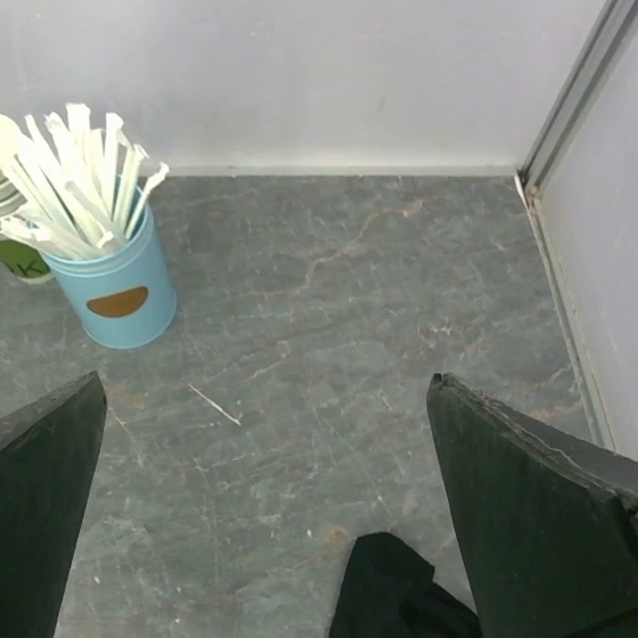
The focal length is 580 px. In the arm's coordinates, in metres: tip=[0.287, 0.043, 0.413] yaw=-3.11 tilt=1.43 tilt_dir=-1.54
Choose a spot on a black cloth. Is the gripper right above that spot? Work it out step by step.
Black cloth: pixel (392, 605)
Where the gripper would land: (280, 582)
Error right in the picture ~ 0.084 m
Error up in the picture ~ -0.024 m
Picture right, in the arm's axes = (cos(yaw), sin(yaw)) = (cos(-3.11), sin(-3.11)) = (-1.000, -0.032)
Picture up, in the arm's axes = (-sin(yaw), cos(yaw)) = (0.032, -1.000)
Move = error right * picture right + error up * picture up = 0.084 * (-1.000, -0.032) + (-0.024) * (0.032, -1.000) = (-0.085, 0.021) m
Target = tip + move = (0.287, 0.043) + (-0.085, 0.021) = (0.202, 0.064) m
Length of the move = sqrt((-0.085)**2 + 0.021**2) = 0.088 m
Lined up (within 0.02 m)? 0.088 >= 0.02, so no
